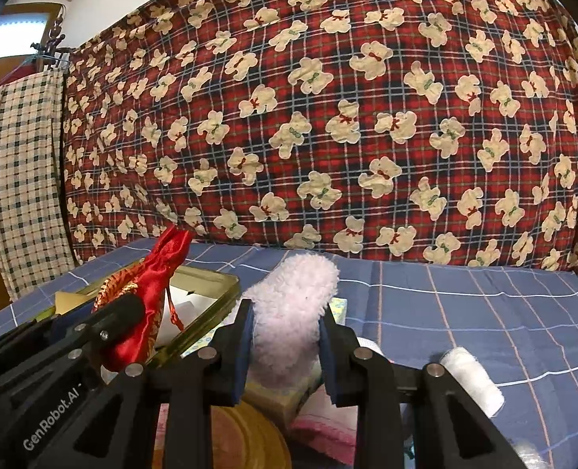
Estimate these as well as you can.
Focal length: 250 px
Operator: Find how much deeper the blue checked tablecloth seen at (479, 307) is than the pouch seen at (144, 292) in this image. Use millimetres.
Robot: 127 millimetres
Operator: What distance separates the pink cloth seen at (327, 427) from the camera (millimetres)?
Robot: 103 millimetres
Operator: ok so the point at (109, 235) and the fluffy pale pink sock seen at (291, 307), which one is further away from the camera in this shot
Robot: the point at (109, 235)
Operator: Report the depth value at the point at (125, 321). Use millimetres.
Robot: 104 millimetres
